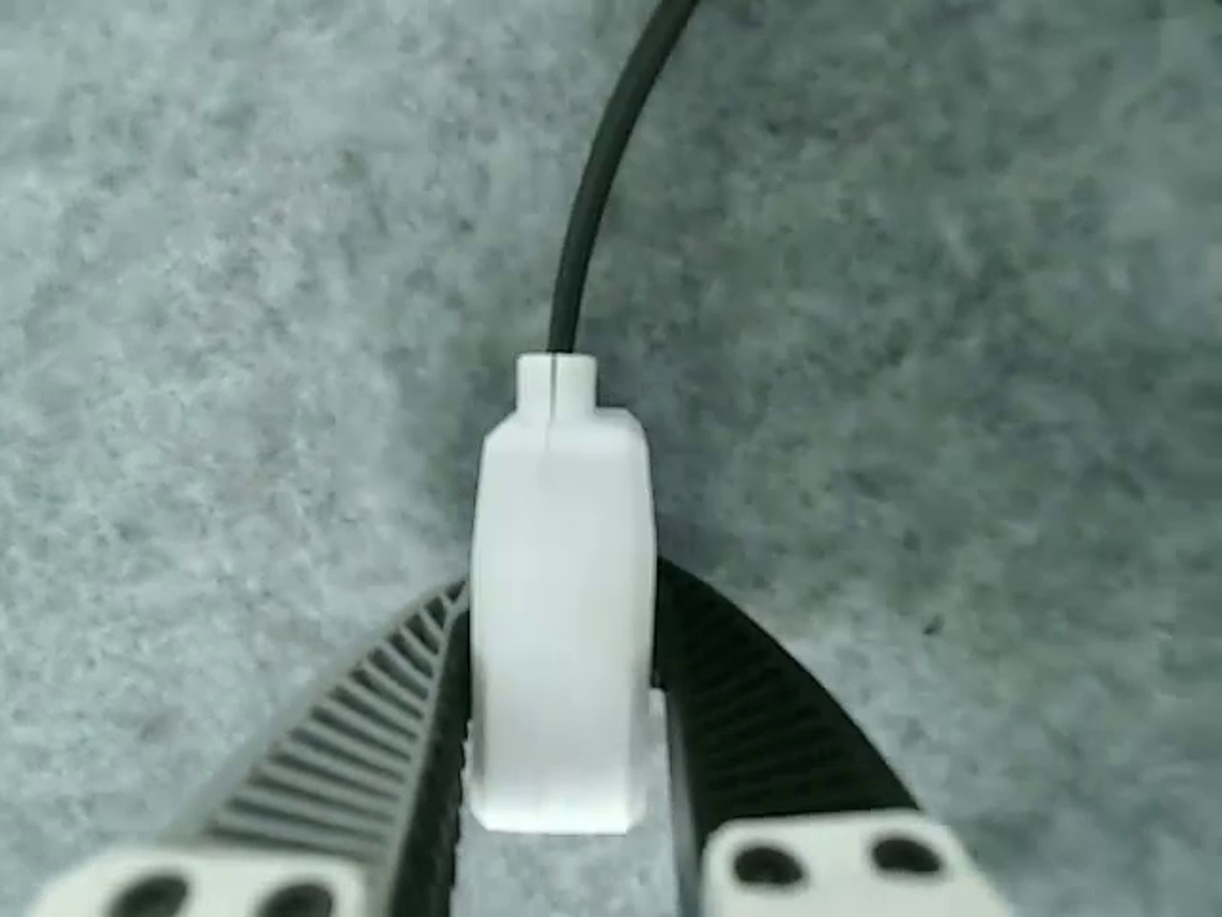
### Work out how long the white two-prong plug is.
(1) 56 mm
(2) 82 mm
(1) 56 mm

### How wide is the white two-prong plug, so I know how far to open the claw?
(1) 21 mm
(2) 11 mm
(1) 21 mm

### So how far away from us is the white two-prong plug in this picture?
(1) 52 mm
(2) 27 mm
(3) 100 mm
(3) 100 mm

